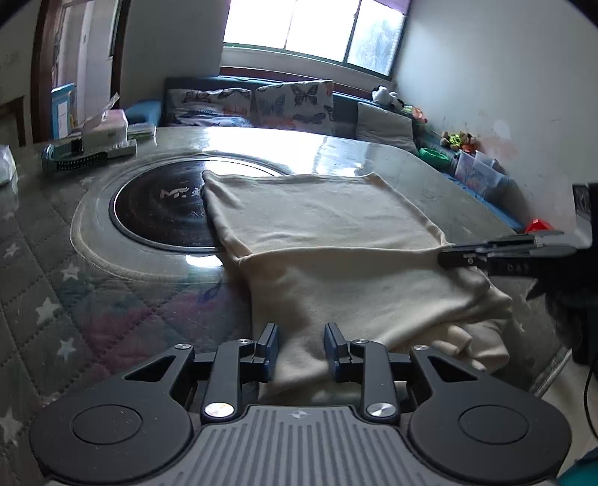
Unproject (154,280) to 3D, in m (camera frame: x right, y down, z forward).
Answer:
(-0.116, 0.013, 0.197)

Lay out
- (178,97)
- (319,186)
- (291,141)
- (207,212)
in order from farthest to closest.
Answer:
(178,97) > (291,141) > (319,186) > (207,212)

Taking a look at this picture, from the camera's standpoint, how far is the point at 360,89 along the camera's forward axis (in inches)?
100.81

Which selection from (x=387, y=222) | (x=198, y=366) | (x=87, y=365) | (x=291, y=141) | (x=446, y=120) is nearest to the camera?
(x=198, y=366)

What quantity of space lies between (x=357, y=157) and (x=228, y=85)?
166.9 cm

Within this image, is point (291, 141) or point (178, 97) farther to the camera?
point (178, 97)

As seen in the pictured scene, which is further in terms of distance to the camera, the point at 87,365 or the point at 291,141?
the point at 291,141

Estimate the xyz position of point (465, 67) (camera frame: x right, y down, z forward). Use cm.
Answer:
(156.6, -188.6, 181.9)

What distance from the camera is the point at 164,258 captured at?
0.221 m

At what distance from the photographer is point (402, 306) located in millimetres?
213

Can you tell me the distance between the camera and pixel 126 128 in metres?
0.382

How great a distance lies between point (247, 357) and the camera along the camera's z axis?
10.4 centimetres

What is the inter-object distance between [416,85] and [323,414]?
11.179 feet

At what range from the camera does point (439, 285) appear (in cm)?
24.6

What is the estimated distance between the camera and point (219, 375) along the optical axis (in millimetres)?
81

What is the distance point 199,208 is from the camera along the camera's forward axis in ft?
0.965

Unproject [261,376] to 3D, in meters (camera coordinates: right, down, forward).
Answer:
(-0.016, 0.045, 0.105)

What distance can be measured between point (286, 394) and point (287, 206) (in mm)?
233

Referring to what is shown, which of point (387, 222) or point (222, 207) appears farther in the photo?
point (387, 222)

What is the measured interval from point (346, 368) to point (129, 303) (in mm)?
161

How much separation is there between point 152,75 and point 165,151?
183.4 cm

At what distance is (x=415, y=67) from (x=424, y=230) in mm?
3203

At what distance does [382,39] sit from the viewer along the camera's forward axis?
241.0 centimetres
